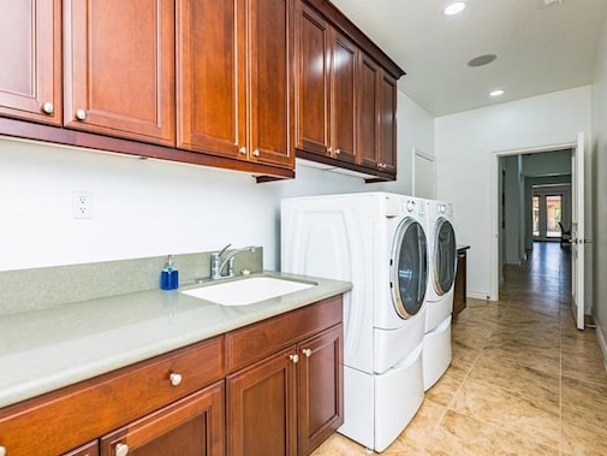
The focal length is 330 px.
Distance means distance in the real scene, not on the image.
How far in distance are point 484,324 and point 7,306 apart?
414 cm

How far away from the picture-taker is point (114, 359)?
0.81 meters

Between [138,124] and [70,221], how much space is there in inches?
20.9

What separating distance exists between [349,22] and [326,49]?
0.36 m

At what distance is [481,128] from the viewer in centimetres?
481

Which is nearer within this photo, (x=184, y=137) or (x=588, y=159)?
(x=184, y=137)

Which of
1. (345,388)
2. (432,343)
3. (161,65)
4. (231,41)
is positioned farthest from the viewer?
(432,343)

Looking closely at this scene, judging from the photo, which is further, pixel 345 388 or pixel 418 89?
pixel 418 89

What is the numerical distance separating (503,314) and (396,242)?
3.16 m

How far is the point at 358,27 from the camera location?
2.58 m

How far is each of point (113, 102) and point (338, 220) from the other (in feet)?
3.99

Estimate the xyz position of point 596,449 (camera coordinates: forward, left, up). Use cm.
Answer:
(187, -147, -112)

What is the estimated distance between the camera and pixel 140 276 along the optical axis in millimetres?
1491

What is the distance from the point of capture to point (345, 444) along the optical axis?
5.97 ft

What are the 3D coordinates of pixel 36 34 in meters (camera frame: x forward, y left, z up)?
(0.90, 0.79, 0.57)

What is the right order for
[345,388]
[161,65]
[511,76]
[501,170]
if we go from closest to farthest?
[161,65]
[345,388]
[511,76]
[501,170]

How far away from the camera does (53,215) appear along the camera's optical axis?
1.24 meters

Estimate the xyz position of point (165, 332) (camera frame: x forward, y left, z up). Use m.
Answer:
(0.98, 0.42, -0.32)

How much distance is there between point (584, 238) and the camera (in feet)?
12.4

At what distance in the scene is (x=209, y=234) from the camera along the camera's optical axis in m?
1.86

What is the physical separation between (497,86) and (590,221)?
185 cm

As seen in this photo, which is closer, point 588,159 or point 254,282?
point 254,282

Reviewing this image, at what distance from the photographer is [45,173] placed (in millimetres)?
1216
